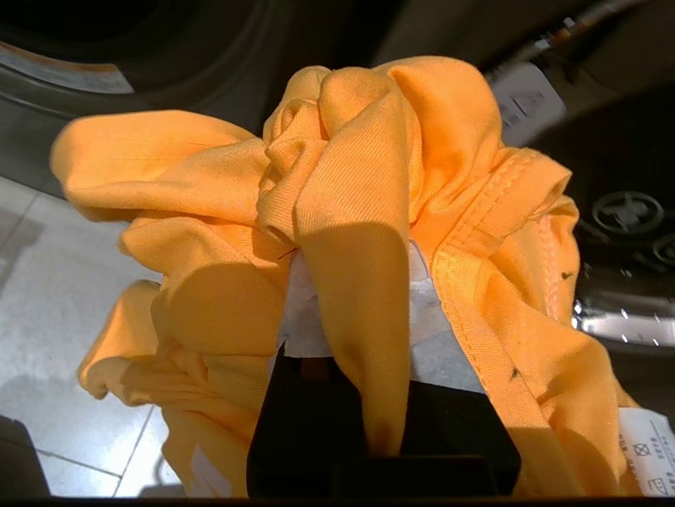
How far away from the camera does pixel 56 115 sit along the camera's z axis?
59.7 centimetres

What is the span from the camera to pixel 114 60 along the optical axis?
0.524 meters

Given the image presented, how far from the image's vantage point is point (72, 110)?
1.907 feet

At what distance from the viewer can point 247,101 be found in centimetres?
57.3

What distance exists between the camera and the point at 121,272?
2.563ft

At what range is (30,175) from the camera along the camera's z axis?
0.745 m

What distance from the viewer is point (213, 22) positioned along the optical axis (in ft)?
1.564

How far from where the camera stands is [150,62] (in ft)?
1.705

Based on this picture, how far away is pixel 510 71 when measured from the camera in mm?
494
